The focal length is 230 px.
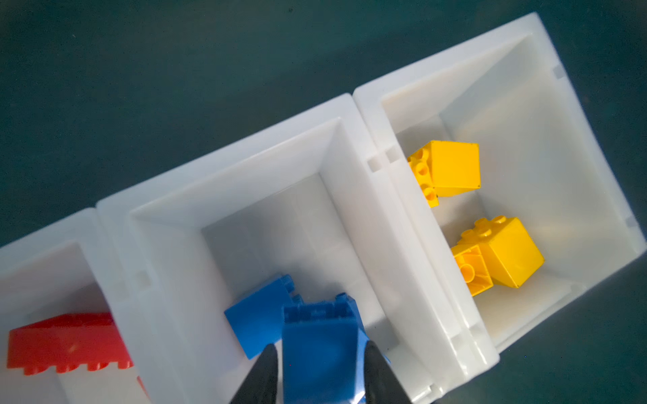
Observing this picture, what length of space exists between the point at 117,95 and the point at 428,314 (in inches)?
10.02

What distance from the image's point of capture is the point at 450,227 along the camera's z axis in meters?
0.192

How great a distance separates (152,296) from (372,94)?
13.5 cm

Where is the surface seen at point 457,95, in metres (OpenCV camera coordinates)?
(0.104, -0.085, 0.169)

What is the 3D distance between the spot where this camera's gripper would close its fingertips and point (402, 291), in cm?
6.1

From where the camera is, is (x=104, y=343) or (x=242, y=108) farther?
(x=242, y=108)

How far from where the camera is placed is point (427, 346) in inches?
5.13

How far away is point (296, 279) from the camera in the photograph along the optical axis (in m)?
0.174

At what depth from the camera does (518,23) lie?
129 mm

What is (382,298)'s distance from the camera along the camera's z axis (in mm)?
170

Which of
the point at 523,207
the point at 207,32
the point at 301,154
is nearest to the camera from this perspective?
the point at 301,154

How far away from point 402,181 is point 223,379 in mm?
131

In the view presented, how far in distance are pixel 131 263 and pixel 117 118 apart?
139 mm

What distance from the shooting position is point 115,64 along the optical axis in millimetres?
175

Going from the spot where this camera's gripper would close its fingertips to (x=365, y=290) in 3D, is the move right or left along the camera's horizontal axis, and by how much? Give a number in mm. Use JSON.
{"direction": "right", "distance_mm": 37}

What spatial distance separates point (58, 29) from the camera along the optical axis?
0.172 metres

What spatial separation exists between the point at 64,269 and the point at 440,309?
0.604 ft

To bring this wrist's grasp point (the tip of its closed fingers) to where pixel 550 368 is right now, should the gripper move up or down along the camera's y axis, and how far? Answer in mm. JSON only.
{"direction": "down", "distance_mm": 74}

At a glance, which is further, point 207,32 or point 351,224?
point 207,32

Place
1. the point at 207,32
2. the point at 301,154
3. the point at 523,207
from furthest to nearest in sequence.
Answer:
the point at 207,32
the point at 523,207
the point at 301,154

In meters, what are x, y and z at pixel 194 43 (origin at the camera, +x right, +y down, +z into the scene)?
(-0.101, -0.131, 0.183)

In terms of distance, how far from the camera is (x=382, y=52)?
0.201 meters

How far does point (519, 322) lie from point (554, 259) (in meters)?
0.049

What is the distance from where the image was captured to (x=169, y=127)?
17.6 centimetres

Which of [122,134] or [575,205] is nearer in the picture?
[575,205]

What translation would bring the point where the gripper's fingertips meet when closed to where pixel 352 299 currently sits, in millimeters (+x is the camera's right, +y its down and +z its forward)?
(26, 9, 82)

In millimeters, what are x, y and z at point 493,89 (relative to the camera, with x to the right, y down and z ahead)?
(115, -79, 149)
